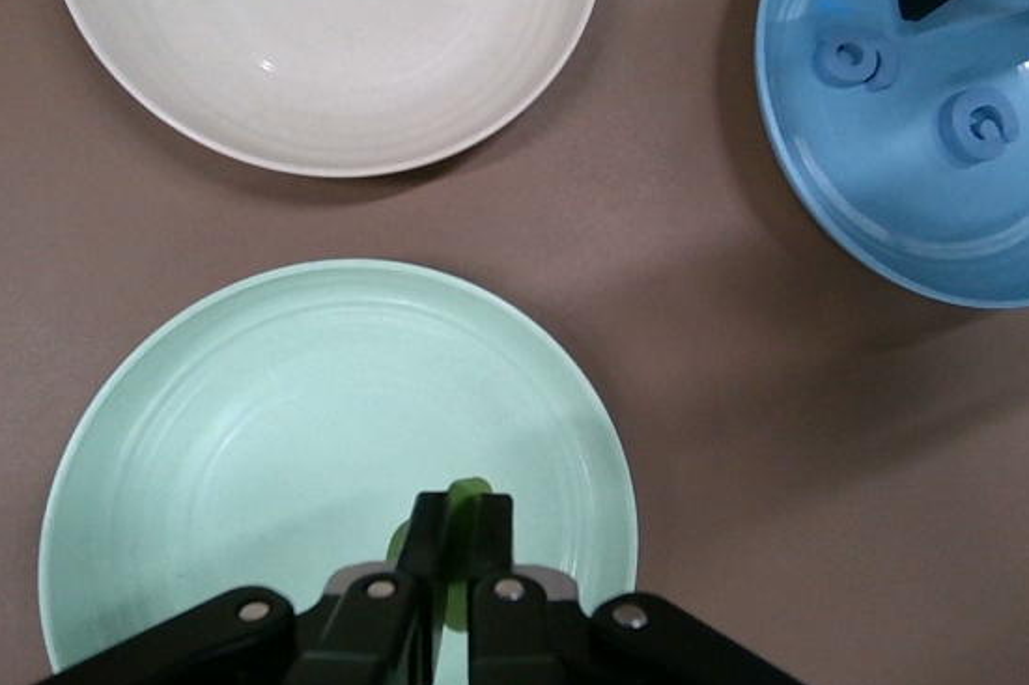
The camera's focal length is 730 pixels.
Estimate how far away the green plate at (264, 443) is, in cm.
24.0
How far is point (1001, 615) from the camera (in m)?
0.304
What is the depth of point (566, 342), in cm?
28.5
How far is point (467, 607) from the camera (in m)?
0.132
